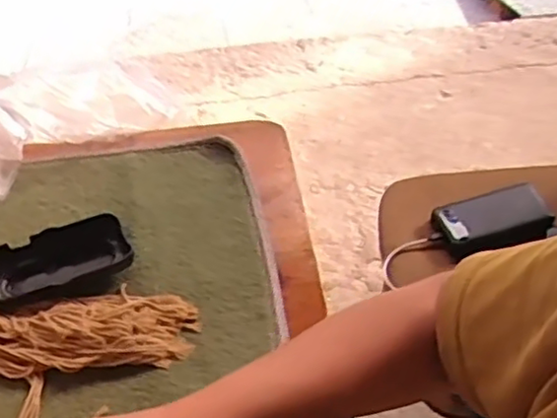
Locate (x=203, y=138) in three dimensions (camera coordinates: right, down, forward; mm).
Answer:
(-68, -64, 623)

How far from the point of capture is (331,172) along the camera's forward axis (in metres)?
1.560

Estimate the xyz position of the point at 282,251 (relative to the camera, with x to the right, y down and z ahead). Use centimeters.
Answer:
(0.3, 3.4, 55.0)

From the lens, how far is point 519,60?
180.7 cm

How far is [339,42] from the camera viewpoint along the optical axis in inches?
71.40

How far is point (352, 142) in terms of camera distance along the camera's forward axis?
1.616m

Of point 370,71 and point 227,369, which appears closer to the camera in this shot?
point 227,369

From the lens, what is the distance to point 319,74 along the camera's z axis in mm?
1761

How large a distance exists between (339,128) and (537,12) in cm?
79.9

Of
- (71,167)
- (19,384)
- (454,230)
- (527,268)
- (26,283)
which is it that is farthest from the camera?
(454,230)

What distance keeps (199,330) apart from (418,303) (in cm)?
16.1

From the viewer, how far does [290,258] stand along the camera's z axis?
54.7 centimetres

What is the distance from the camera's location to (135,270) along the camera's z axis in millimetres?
529

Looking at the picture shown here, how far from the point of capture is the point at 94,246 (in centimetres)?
53.9

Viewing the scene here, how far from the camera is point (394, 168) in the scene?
1583 millimetres

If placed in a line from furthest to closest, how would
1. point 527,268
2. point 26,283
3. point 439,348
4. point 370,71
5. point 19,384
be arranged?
point 370,71
point 26,283
point 19,384
point 439,348
point 527,268

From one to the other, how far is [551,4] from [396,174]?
35.58 inches

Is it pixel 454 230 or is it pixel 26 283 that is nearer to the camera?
pixel 26 283

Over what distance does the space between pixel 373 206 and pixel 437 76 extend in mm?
468

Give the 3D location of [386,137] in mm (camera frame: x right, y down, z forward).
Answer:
(257, -170, 1624)

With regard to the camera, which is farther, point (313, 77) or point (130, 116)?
point (313, 77)

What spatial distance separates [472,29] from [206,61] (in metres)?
0.755

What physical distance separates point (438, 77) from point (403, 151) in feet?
0.926
